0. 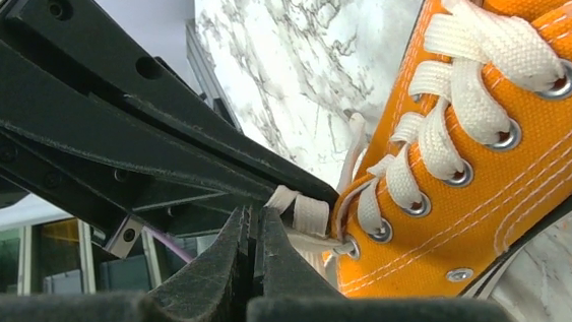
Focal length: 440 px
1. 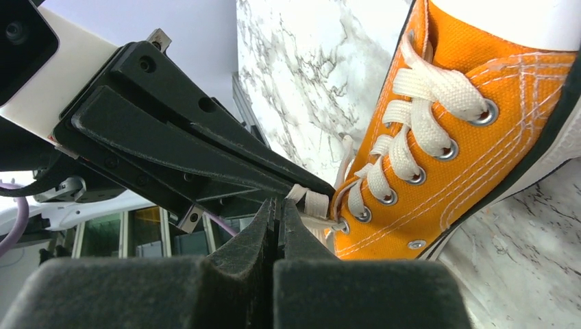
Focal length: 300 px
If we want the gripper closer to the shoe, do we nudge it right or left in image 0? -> Right
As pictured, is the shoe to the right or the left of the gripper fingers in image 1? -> Right
